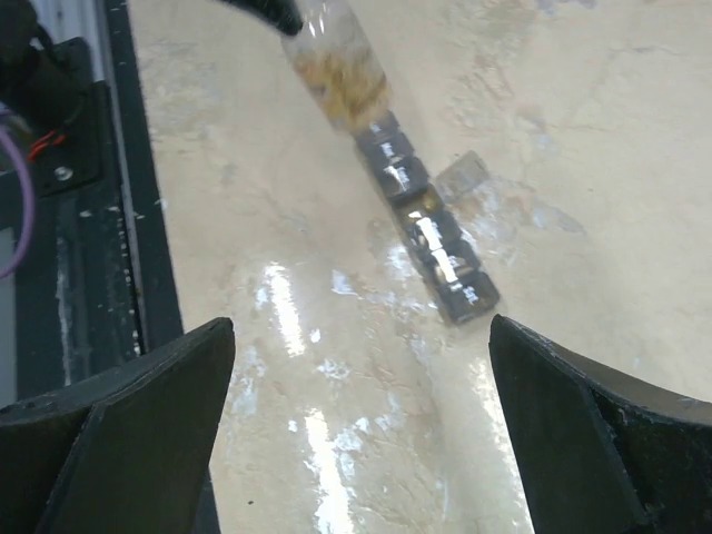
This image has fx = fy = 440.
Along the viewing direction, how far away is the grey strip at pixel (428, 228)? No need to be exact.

14 inches.

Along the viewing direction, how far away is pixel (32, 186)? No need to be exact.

17 inches.

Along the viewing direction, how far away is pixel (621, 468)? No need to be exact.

3 inches.

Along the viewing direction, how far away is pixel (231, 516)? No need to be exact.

12 inches.

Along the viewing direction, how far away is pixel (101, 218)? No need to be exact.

16 inches.

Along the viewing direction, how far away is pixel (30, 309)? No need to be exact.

15 inches.

